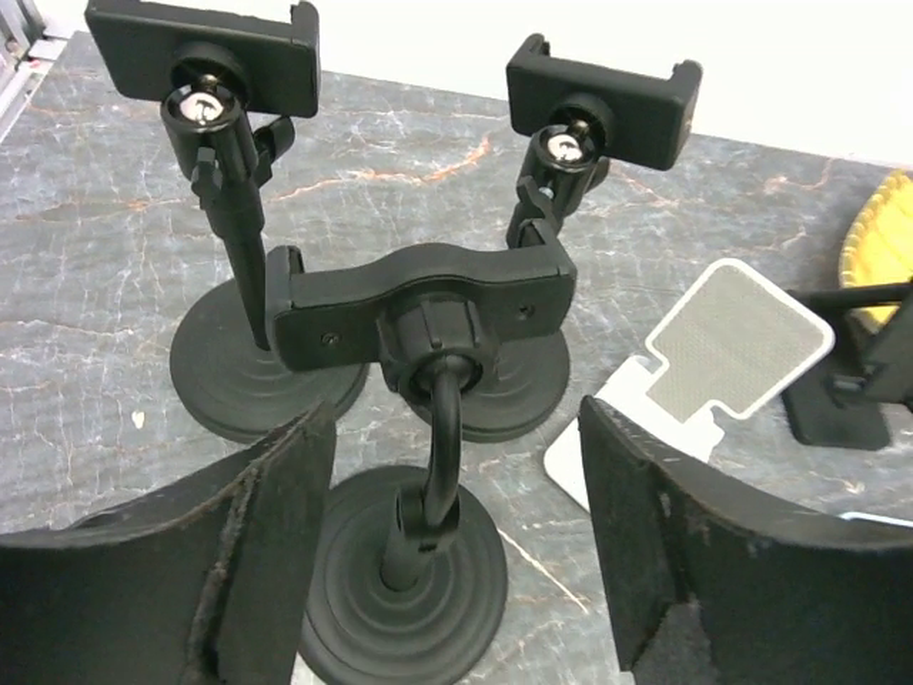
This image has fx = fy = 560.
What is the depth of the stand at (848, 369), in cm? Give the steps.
True span ≈ 10.4 cm
Opposite edges: (848, 288), (848, 447)
Span in pixels = 447 - 288 = 159 px
Depth = focal length × true span / span in pixels = 560 × 10.4 / 159 = 36.6 cm
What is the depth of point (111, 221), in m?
0.365
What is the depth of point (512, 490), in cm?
31.9
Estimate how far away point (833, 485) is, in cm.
35.4
